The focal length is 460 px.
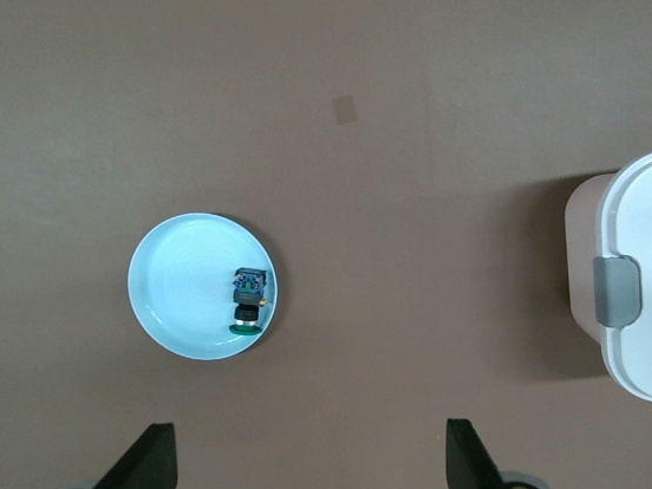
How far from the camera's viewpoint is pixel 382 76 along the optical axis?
1.749 ft

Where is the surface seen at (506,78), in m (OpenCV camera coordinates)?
(0.208, -0.192, 0.523)

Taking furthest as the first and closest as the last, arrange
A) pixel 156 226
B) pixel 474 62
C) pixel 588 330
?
1. pixel 156 226
2. pixel 474 62
3. pixel 588 330

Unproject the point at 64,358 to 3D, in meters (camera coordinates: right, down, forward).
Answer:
(-0.345, 0.151, 0.610)

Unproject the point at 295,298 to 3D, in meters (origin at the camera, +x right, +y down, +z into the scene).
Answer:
(-0.037, 0.068, 0.576)

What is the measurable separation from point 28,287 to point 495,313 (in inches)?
23.51

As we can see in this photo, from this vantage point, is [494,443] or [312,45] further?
[494,443]

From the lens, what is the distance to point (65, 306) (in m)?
0.600

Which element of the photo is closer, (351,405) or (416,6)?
(416,6)

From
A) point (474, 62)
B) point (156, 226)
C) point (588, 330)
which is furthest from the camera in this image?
point (156, 226)

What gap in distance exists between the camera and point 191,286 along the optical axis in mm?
580

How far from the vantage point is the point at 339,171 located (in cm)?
55.1

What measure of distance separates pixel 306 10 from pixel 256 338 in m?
0.389

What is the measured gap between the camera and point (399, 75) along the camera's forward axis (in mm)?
532

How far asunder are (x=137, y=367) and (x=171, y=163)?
0.887ft

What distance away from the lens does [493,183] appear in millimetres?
540

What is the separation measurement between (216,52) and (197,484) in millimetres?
562

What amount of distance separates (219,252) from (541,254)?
1.299 ft

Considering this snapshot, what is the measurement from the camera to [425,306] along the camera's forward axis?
1.857 feet

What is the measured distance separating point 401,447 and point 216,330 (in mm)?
286

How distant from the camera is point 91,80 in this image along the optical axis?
558 mm

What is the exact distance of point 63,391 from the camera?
61.7 cm

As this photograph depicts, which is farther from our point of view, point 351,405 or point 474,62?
point 351,405
